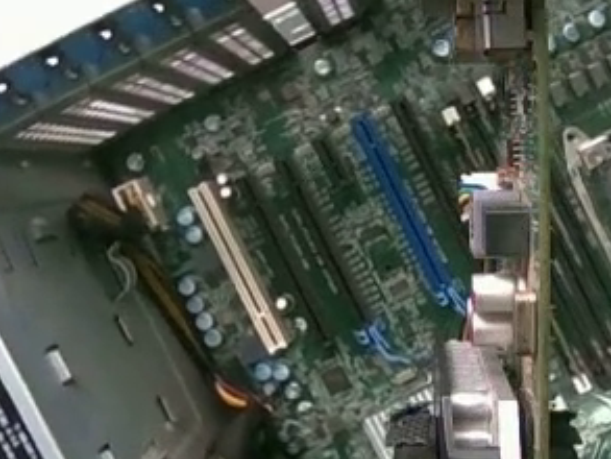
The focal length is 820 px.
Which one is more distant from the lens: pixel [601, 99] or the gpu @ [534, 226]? Pixel [601, 99].
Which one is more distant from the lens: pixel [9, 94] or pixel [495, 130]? Pixel [495, 130].
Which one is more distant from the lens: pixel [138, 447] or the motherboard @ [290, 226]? The motherboard @ [290, 226].
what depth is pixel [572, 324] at 0.384 m.
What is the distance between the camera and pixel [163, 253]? 0.412 m.
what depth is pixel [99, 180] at 0.405 m.
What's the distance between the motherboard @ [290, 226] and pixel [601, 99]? 0.161 m.
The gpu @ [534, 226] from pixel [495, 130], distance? 0.260 m.
